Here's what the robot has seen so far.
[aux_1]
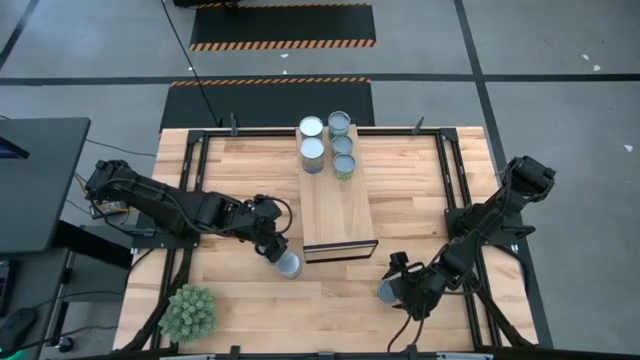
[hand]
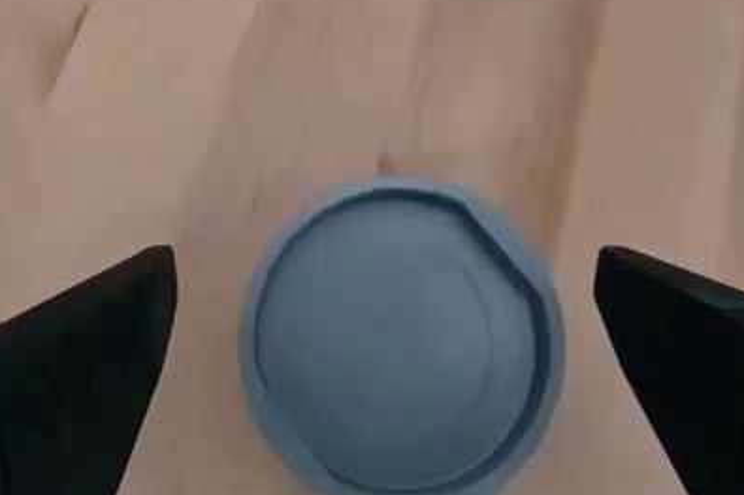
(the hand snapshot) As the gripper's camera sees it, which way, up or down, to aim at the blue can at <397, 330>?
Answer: Needs to go down.
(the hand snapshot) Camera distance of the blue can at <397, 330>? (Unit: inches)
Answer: About 4.7 in.
